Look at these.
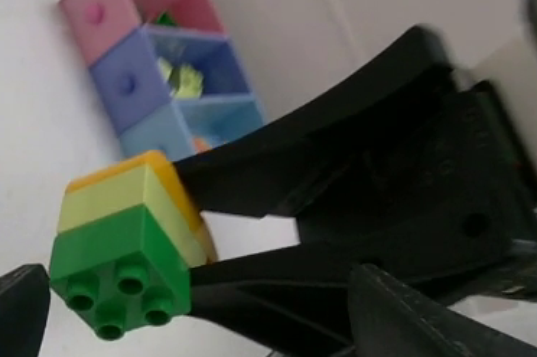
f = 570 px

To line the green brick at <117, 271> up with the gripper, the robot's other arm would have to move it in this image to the right.
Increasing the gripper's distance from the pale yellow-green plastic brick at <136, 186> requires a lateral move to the right.
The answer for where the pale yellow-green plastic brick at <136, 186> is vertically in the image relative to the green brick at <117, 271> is up.
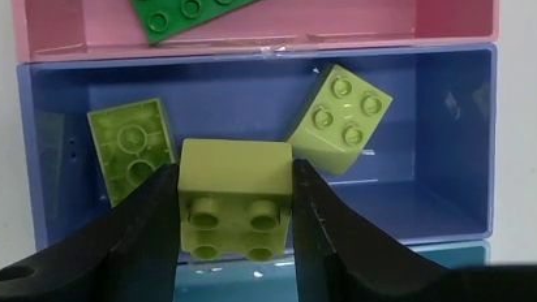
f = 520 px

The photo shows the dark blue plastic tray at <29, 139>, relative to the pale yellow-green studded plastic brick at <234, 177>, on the left.
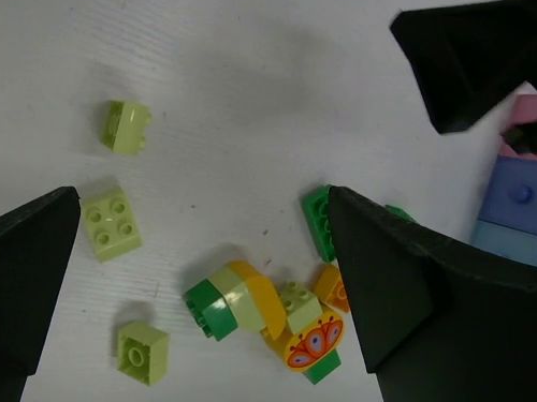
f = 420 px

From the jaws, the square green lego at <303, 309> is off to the right as seen in the photo.
